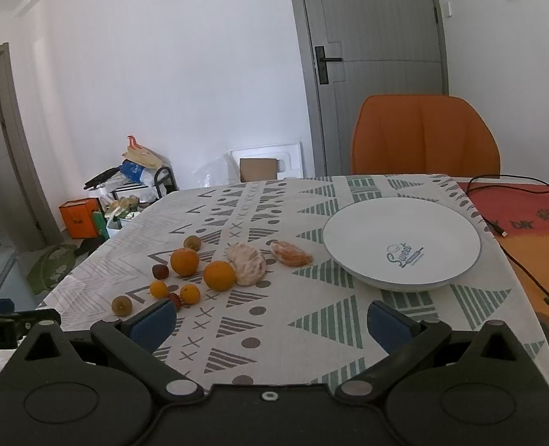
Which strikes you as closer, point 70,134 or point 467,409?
point 467,409

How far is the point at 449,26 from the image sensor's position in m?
1.212

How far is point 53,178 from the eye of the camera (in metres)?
2.228

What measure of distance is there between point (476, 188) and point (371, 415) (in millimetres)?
633

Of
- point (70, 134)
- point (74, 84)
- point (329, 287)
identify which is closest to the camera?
point (329, 287)

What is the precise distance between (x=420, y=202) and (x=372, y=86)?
1451mm

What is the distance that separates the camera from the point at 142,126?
76.69 inches

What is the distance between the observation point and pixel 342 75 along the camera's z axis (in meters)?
1.587

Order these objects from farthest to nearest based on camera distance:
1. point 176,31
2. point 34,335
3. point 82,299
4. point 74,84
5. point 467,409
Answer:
point 74,84 > point 176,31 > point 82,299 > point 34,335 > point 467,409

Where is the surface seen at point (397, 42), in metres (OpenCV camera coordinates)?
(0.727, -1.070, 1.424)

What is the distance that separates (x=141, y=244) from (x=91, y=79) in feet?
6.899

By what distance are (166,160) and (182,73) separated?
646mm

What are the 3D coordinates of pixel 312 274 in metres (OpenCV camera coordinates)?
(0.047, 0.064, 0.369)

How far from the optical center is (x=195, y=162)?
201.3 cm

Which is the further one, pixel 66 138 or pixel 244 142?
pixel 66 138

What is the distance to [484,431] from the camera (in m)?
0.034

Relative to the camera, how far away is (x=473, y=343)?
0.064m

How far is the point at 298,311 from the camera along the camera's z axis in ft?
1.041

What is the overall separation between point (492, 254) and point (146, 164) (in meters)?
1.988

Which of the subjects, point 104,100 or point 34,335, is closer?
point 34,335

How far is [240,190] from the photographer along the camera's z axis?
66.4 cm

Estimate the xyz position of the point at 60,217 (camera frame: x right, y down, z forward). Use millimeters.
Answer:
(-2059, -68, 2350)

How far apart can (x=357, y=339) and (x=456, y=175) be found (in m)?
0.750
